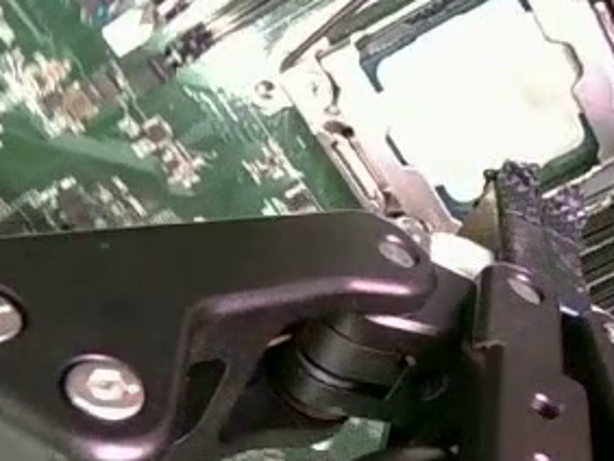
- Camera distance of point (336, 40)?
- About 21.4 cm
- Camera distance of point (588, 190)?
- About 22.1 cm
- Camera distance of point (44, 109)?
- About 24.1 cm
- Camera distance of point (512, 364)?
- About 9.4 cm
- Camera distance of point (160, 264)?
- About 9.1 cm
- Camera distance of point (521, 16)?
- About 19.9 cm
